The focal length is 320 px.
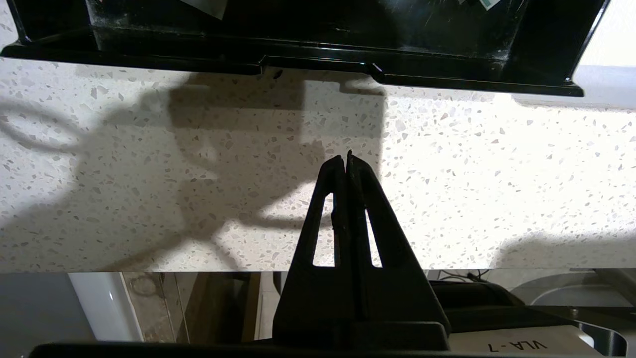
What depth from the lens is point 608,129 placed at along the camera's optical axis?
0.206 metres

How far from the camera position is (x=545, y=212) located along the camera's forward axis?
0.749 feet

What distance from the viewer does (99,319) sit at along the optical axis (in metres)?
0.586

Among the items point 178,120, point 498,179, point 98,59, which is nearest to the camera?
point 98,59

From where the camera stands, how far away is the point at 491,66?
0.501 ft

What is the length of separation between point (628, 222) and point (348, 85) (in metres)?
0.244

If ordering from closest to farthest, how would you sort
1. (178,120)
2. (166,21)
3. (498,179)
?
(166,21)
(178,120)
(498,179)

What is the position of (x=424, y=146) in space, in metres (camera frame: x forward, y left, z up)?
(0.196, -0.065, 0.023)

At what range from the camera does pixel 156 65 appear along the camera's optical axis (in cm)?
11.2

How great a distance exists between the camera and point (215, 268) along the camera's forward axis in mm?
227

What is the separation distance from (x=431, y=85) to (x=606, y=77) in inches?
5.60

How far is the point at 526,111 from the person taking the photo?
0.632ft

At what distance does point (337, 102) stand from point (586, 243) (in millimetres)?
229

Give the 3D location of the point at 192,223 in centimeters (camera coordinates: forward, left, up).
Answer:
(20.7, 8.1, -2.5)

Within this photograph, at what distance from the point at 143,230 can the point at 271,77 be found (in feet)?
0.424

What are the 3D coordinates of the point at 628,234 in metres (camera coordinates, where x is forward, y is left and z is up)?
(0.246, -0.240, -0.039)

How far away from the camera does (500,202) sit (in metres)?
0.221

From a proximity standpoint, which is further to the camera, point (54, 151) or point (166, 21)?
point (54, 151)

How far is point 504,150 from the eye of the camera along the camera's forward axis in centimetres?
20.3

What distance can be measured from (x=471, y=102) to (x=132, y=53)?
170 millimetres

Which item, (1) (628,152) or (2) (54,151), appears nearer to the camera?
(2) (54,151)

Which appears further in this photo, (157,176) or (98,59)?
(157,176)

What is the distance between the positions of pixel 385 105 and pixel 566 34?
8.4 cm
